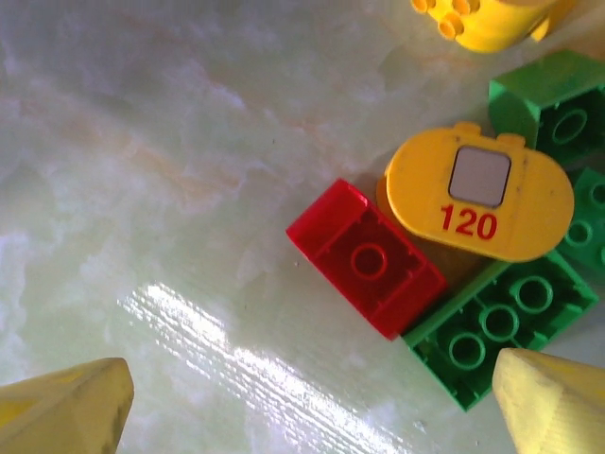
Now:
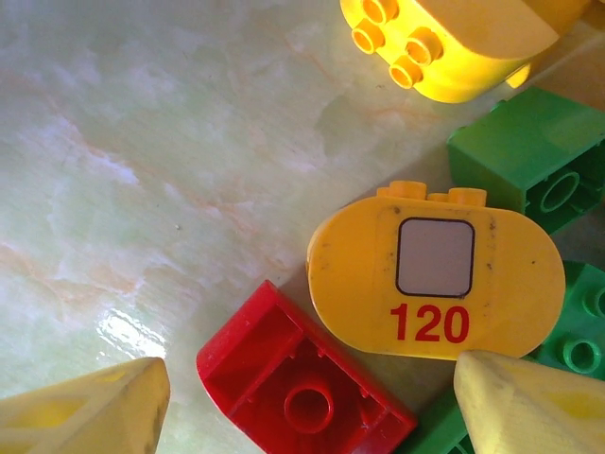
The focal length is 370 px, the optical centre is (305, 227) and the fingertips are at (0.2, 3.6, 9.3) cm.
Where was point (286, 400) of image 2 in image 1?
[353, 254]
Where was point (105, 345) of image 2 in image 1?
[215, 226]
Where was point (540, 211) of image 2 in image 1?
[552, 140]
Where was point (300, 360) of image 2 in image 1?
[364, 226]
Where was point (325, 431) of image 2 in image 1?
[380, 280]
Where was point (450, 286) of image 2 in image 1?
[487, 198]
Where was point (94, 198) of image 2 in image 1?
[213, 118]
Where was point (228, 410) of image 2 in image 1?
[311, 256]
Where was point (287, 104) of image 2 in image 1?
[358, 52]
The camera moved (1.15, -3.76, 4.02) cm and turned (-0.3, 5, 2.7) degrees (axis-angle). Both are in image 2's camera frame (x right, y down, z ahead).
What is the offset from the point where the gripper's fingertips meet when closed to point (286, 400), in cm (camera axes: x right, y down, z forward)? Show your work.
In image 1: (353, 254)
Lens distortion: small
Without the rotation = (353, 254) rotated by (0.3, -5, -2.7) degrees = (322, 250)
Parallax in y = 250 - 400 = -150 px
Pixels from centre = 250 - 227 = 23 px
Depth = (focal length * move down - pixels from centre * move ahead) / parallax = (370 * (-3.76) - 23 * 4.02) / (-150) = (-1391.2 - 92.46) / (-150) = -1483.66 / (-150) = 9.9 cm
Right of the camera = (x - centre x) * depth / focal length = (286 - 305) * 9.9 / 370 = -0.5 cm
Down from the camera = (y - centre y) * depth / focal length = (400 - 227) * 9.9 / 370 = 4.6 cm
Offset = (right, down, depth) - fingertips = (-0.5, 4.6, 9.9) - (0.2, 3.6, 9.3) = (-0.7, 1.0, 0.6) cm
Would the fingertips close on that exact spot? maybe
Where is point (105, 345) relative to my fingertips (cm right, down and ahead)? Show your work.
In image 1: (215, 226)
Lens distortion: small
Without the rotation = (215, 226) rotated by (0.3, -5, -2.7) degrees = (180, 229)
Parallax in y = 229 - 345 = -116 px
Pixels from centre = 229 - 227 = 2 px
Depth = (focal length * move down - pixels from centre * move ahead) / parallax = (370 * (-3.76) - 2 * 4.02) / (-116) = (-1391.2 - 8.04) / (-116) = -1399.24 / (-116) = 12.1 cm
Right of the camera = (x - centre x) * depth / focal length = (105 - 305) * 12.1 / 370 = -6.5 cm
Down from the camera = (y - centre y) * depth / focal length = (345 - 227) * 12.1 / 370 = 3.9 cm
Offset = (right, down, depth) - fingertips = (-6.5, 3.9, 12.1) - (0.2, 3.6, 9.3) = (-6.7, 0.3, 2.8) cm
Would the fingertips close on that exact spot? no
